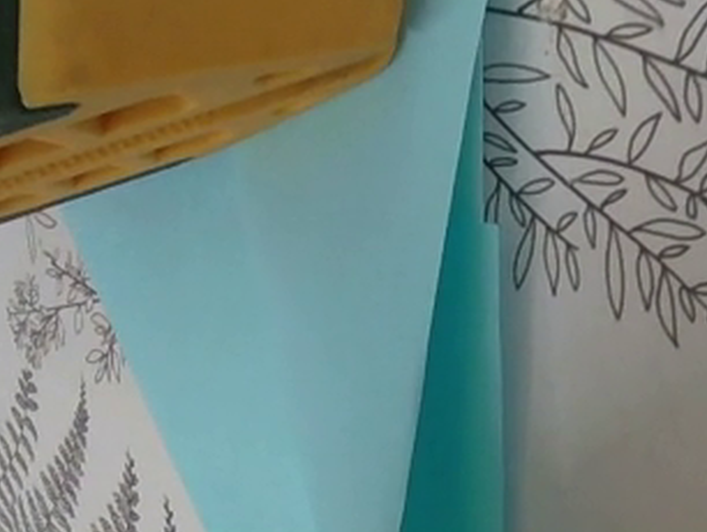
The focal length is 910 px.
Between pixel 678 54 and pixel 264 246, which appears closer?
pixel 678 54

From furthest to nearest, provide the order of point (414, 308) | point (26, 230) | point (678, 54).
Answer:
1. point (26, 230)
2. point (414, 308)
3. point (678, 54)

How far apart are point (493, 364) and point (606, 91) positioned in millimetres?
31

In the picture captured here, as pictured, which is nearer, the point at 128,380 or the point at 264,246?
the point at 264,246

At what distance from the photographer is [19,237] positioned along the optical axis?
183mm

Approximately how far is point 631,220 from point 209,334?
7.2cm

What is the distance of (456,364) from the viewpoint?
10.1 centimetres

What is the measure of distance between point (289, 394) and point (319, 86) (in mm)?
45

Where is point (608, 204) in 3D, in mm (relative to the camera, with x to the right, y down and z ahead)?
(25, -6, 87)

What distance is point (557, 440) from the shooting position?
9.3cm

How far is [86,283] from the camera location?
0.165 metres

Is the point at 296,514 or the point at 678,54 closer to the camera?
the point at 678,54

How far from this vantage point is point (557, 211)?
0.298ft

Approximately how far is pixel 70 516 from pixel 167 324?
0.192 feet

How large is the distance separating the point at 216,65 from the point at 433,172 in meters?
0.030

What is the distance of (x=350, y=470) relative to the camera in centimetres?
11.5

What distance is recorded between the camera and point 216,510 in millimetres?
141

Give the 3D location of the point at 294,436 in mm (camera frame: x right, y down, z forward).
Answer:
(-8, 23, 124)

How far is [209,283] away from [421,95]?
50 millimetres

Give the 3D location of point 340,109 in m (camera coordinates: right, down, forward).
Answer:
(-0.001, -0.018, 0.109)

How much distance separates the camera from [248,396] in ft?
0.429

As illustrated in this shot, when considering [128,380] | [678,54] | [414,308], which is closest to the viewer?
[678,54]

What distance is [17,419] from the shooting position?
0.193 meters
